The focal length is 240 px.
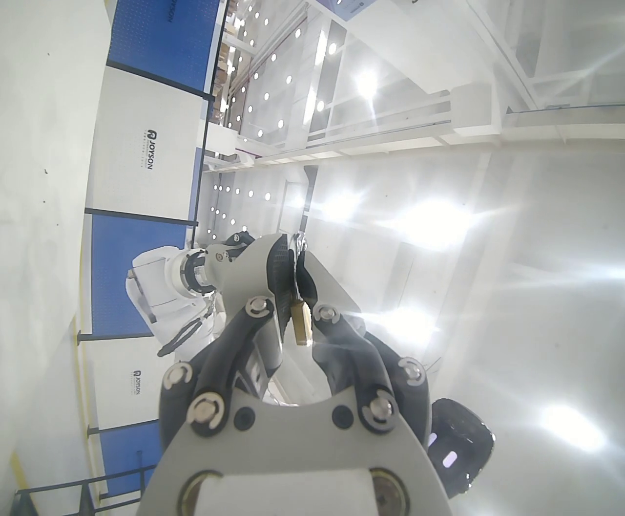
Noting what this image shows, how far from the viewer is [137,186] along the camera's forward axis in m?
2.553

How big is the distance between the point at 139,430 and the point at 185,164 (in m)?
3.804

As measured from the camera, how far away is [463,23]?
2158mm

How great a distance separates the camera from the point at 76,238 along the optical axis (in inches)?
17.47

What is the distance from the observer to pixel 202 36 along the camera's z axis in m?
2.418

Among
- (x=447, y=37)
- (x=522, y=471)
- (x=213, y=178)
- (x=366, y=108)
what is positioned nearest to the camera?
(x=522, y=471)

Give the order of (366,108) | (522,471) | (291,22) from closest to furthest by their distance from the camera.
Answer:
(522,471) < (366,108) < (291,22)

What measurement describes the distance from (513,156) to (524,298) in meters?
1.414

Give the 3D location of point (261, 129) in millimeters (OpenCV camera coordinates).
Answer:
(-1096, -3411, 6108)

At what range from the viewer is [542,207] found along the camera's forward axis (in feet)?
6.595

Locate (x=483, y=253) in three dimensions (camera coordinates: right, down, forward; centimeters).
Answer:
(187.1, -4.9, 236.5)

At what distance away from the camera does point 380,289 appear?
319.7 centimetres

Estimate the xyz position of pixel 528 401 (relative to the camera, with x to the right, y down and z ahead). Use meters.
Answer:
(2.063, 1.308, 1.956)

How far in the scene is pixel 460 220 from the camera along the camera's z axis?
2.551 metres

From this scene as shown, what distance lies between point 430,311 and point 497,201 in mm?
1357

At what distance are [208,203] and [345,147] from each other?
5253 millimetres

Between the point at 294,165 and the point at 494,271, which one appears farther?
the point at 294,165

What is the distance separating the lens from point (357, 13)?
9.179 feet

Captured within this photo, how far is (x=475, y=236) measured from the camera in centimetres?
243.1

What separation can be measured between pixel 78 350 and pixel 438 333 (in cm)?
429.8

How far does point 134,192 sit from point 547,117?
13.667ft

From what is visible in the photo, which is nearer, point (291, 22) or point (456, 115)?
point (456, 115)

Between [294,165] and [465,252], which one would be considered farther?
[294,165]
